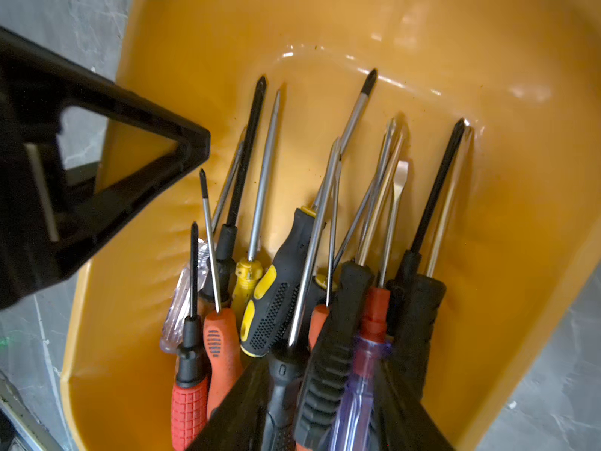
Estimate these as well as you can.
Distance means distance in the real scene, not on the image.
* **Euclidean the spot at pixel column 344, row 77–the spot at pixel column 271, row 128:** 5 cm.
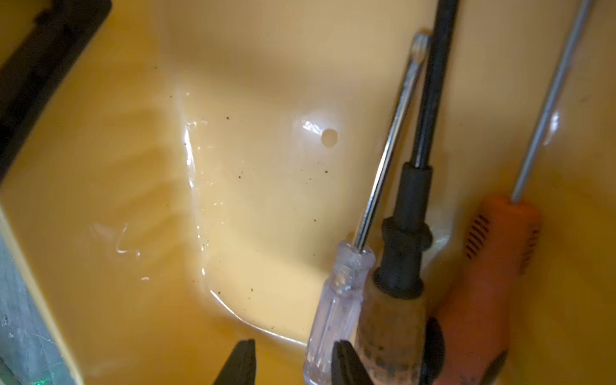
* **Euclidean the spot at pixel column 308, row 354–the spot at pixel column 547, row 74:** 13 cm.
